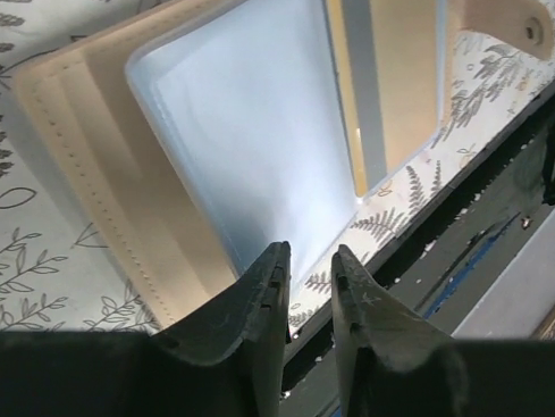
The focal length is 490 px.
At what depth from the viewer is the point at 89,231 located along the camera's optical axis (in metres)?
0.132

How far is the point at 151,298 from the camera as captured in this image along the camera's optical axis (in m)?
0.149

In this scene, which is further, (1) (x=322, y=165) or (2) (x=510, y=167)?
(2) (x=510, y=167)

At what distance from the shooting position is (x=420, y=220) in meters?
0.271

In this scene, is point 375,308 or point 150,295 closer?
point 375,308

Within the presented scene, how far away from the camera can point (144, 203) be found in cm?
13.5

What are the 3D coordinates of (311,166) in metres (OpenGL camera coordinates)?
(0.011, 0.014, -0.156)

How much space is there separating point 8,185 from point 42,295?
33 millimetres

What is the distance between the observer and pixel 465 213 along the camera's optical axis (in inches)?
11.57

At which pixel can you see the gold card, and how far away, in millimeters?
[401, 40], 167 millimeters

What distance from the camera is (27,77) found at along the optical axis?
0.333ft

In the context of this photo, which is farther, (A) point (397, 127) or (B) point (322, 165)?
(A) point (397, 127)

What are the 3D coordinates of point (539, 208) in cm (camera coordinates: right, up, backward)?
(21.4, 0.0, -38.2)

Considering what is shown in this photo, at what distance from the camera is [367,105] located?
168 millimetres

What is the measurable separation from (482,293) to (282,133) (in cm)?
29.8

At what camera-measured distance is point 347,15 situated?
0.473 feet

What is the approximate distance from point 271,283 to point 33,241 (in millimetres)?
60

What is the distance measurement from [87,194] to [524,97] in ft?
0.857
